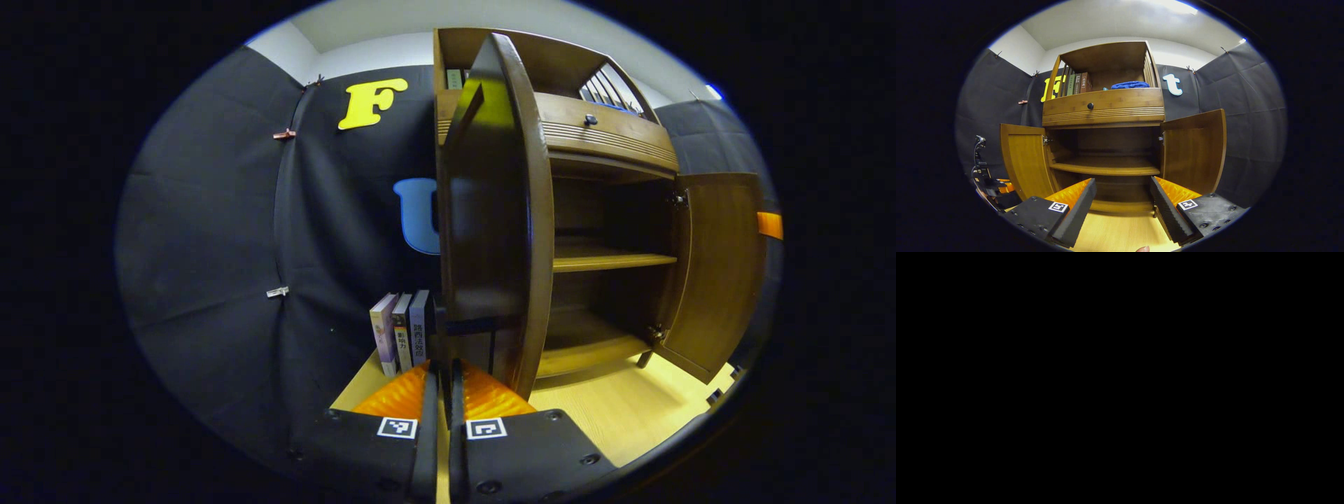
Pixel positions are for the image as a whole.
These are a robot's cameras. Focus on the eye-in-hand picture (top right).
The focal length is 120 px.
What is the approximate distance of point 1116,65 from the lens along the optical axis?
73.3 cm

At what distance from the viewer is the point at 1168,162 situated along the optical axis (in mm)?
350

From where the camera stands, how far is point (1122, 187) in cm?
75.0

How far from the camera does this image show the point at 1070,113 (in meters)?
0.42

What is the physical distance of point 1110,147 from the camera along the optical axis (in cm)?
78.9

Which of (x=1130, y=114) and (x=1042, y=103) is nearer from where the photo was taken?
(x=1130, y=114)

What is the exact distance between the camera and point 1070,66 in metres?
0.64

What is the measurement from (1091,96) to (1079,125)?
0.476ft

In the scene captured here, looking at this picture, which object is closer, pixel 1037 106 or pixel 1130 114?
pixel 1130 114

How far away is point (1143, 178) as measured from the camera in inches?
30.67

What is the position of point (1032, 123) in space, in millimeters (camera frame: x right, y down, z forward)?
(-791, -54, 781)

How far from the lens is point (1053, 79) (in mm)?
474

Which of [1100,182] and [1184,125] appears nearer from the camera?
[1184,125]

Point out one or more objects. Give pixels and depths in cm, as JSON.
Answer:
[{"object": "blue cloth", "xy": [1129, 85], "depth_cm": 51.2}, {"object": "bare inner shelf", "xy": [1106, 168], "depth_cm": 49.4}, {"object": "round knob", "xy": [1090, 104], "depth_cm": 40.4}, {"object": "wooden shoe cabinet", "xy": [1106, 104], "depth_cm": 41.8}]

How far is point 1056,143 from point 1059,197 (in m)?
0.53

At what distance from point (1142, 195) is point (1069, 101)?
0.74 metres

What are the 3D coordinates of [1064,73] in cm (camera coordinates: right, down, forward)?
(-36.5, -40.6, 57.6)

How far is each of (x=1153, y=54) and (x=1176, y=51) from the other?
410 millimetres
